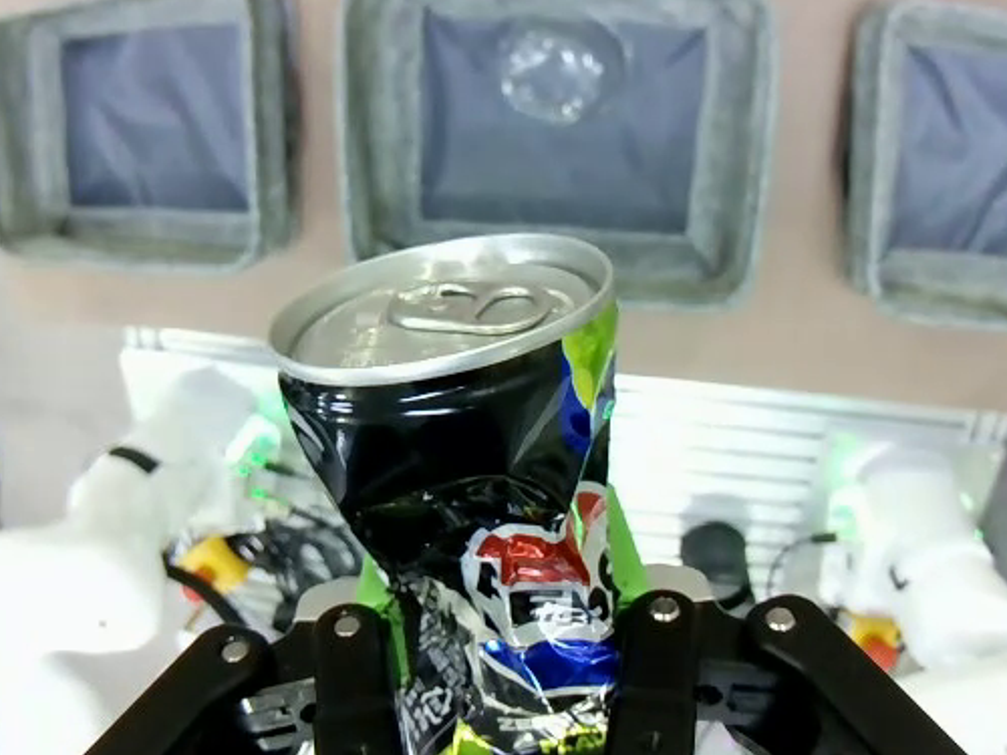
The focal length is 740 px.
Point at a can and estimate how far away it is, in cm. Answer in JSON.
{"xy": [448, 369], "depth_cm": 10.9}
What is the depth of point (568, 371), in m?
0.117
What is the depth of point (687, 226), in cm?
53.5
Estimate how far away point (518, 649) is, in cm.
11.3
